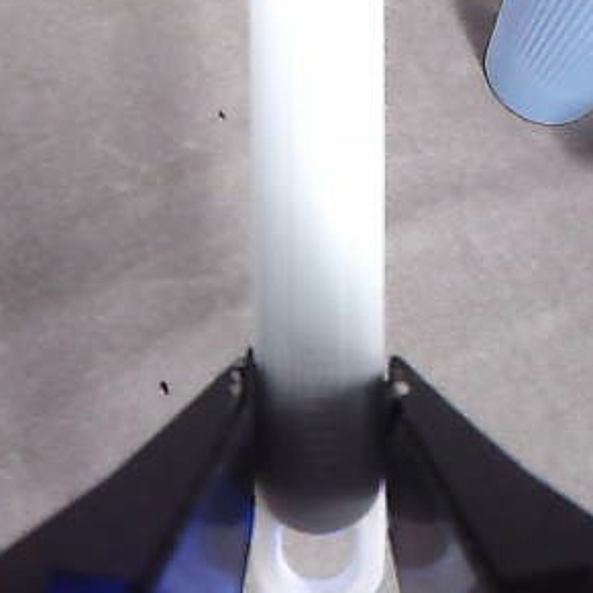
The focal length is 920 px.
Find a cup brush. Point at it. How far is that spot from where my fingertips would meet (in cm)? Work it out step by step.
Where the fingertips would meet: at (317, 390), depth ~ 13.3 cm
Cup brush: at (314, 60), depth ~ 11.2 cm
Forward = object depth - fingertip depth = 11.2 - 13.3 = -2.1 cm
Right of the fingertips ~ 0.0 cm
Down from the fingertips ~ -4.4 cm
Distance = sqrt(forward**2 + right**2 + down**2) = sqrt((-2.1)**2 + 0.0**2 + (-4.4)**2) = 4.9 cm
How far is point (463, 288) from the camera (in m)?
0.39
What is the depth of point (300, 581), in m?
0.13
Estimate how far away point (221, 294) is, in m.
0.37
